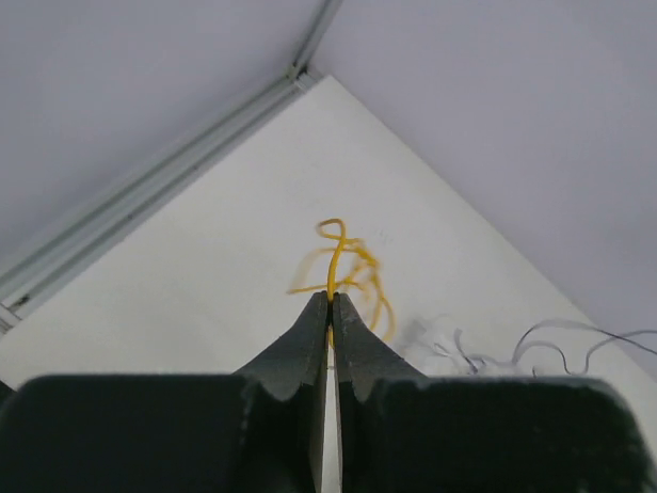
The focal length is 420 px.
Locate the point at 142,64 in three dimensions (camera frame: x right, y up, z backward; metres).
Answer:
(-0.187, 0.183, -0.423)

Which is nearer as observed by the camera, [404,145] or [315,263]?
[315,263]

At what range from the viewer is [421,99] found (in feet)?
2.481

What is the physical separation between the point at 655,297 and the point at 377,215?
563 millimetres

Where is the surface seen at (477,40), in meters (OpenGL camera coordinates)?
(0.230, 0.320, -0.644)

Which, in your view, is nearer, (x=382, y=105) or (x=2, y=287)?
(x=2, y=287)

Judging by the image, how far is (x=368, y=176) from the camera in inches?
29.25

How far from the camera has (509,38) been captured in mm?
621

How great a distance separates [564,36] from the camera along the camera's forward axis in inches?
23.02

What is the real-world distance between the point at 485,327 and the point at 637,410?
1.299 feet

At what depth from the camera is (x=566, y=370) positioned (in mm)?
763

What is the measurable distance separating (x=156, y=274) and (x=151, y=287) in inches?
0.68

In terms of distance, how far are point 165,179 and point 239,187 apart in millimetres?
101

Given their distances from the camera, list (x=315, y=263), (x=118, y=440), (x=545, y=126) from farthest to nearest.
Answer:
(x=545, y=126) > (x=315, y=263) > (x=118, y=440)

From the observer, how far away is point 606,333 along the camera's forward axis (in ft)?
2.838

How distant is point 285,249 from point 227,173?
0.141 meters

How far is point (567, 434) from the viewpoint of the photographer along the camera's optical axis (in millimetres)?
30

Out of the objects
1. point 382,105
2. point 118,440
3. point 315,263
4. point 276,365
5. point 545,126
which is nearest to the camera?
point 118,440

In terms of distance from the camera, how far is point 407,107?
779 millimetres

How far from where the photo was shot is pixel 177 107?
56.1 cm

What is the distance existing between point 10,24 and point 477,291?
703mm

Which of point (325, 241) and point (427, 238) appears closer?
point (325, 241)

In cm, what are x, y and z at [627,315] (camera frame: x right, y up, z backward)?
(61.1, -14.0, -83.3)
